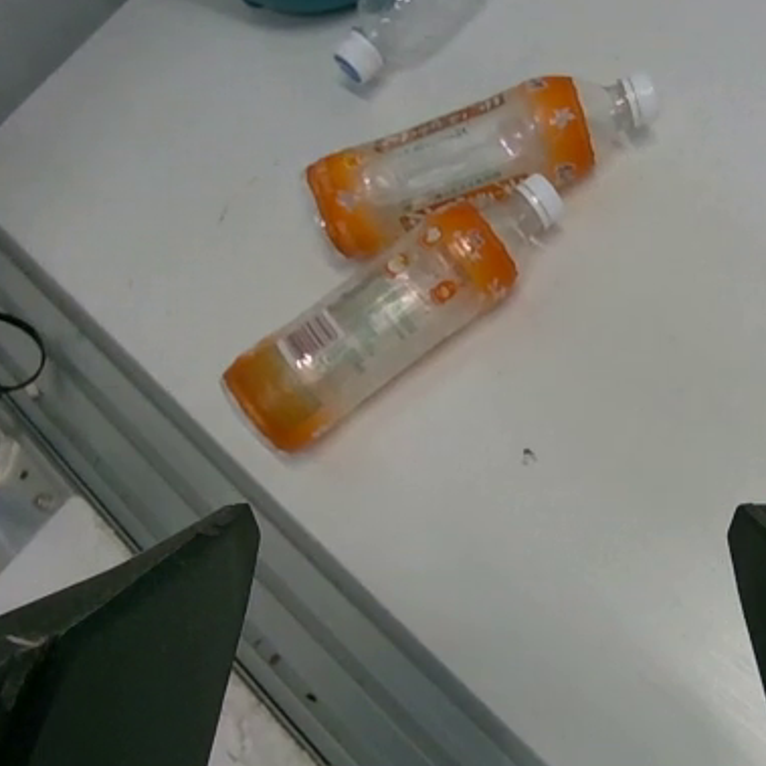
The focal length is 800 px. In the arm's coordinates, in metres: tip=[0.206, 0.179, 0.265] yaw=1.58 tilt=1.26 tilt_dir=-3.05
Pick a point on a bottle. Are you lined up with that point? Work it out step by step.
Bottle: pixel (447, 271)
Going straight down, the gripper lands at: (632, 656)
Error right in the picture: about -0.081 m
Error up in the picture: about 0.202 m
Picture right, in the arm's axes = (cos(yaw), sin(yaw)) = (cos(1.58), sin(1.58)) = (-0.009, 1.000)
Picture up, in the arm's axes = (-sin(yaw), cos(yaw)) = (-1.000, -0.009)
Move = error right * picture right + error up * picture up = -0.081 * (-0.009, 1.000) + 0.202 * (-1.000, -0.009) = (-0.201, -0.083) m
New position = tip + move = (0.206, 0.179) + (-0.201, -0.083) = (0.005, 0.096) m
Length of the move = sqrt((-0.201)^2 + (-0.083)^2) = 0.217 m
Lined up (within 0.02 m)? 0.217 >= 0.02, so no
